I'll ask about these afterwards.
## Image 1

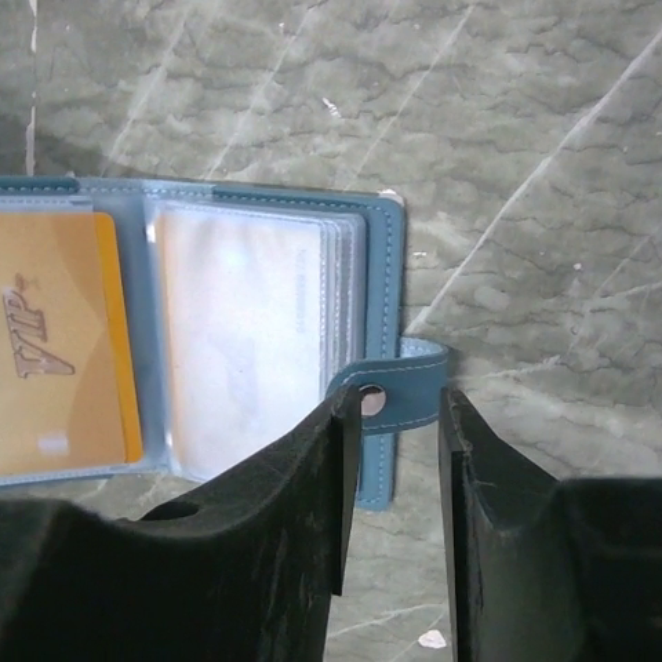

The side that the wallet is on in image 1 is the left.
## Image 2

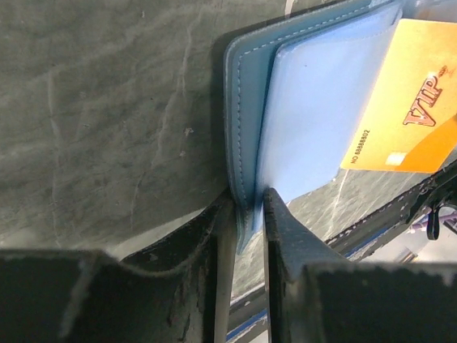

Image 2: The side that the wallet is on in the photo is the right.
